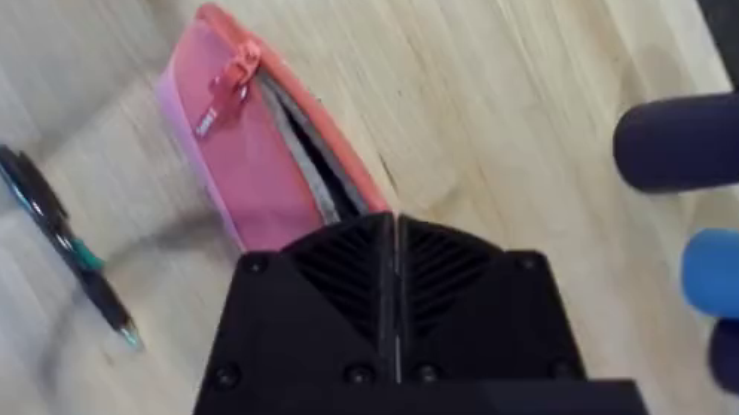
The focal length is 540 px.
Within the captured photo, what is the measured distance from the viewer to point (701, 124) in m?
0.361

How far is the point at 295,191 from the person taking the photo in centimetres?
28.1

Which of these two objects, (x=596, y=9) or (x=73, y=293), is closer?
(x=73, y=293)

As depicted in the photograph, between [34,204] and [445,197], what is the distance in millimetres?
260

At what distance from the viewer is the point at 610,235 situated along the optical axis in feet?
1.417

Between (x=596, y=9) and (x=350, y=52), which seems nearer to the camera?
(x=350, y=52)

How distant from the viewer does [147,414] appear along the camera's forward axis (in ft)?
1.138

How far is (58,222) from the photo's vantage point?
0.329 meters

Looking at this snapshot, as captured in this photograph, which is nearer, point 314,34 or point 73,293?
point 73,293

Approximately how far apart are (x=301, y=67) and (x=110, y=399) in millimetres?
241

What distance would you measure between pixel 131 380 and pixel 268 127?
0.190m

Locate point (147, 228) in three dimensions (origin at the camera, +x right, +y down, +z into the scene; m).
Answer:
(-0.138, 0.013, 0.346)

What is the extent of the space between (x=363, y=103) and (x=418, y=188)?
0.072 m

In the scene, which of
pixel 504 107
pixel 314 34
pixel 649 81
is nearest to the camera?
pixel 314 34

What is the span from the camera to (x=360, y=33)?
379 mm

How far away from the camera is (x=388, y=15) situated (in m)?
0.384

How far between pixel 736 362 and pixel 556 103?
25.6 centimetres

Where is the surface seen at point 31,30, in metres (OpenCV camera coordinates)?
(-0.203, -0.107, 0.329)

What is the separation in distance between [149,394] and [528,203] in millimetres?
292

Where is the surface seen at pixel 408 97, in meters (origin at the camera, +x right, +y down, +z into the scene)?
(0.028, -0.079, 0.388)

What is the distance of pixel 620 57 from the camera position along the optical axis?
433 millimetres

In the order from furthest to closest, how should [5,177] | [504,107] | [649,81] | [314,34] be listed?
1. [649,81]
2. [504,107]
3. [314,34]
4. [5,177]

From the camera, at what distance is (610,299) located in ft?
1.420
